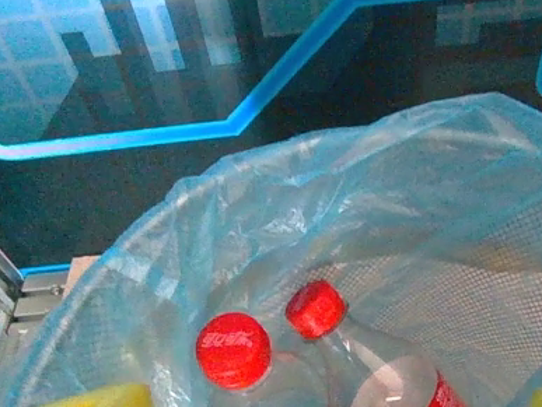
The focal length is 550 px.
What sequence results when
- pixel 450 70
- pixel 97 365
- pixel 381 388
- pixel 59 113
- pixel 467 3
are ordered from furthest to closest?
pixel 59 113
pixel 450 70
pixel 467 3
pixel 381 388
pixel 97 365

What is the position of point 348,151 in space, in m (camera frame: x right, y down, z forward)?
(0.034, -0.022, 0.236)

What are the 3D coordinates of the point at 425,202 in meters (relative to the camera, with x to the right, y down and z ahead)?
(0.074, -0.001, 0.255)

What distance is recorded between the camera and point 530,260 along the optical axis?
248 mm

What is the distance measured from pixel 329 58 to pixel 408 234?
0.645 ft

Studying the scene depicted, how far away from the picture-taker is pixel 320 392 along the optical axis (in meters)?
0.28

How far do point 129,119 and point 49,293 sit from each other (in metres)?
0.24

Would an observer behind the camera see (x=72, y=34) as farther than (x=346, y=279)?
Yes

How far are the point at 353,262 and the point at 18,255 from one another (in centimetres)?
42.9

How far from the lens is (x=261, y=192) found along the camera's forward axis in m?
0.24

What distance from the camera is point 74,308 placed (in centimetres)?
21.2

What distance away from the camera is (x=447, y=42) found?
1.342 feet

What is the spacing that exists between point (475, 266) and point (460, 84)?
0.708 ft

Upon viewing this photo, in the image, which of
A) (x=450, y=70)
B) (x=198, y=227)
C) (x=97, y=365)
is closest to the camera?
(x=97, y=365)

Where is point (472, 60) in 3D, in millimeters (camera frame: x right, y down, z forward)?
(160, -114, 420)

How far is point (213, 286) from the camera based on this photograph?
248 mm

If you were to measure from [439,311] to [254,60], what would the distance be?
0.24 metres

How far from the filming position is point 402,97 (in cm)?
44.7

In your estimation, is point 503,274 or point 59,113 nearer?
point 503,274

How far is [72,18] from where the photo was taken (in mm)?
399

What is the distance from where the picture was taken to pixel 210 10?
0.39 metres

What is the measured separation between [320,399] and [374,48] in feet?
0.87

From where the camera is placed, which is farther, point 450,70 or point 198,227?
point 450,70
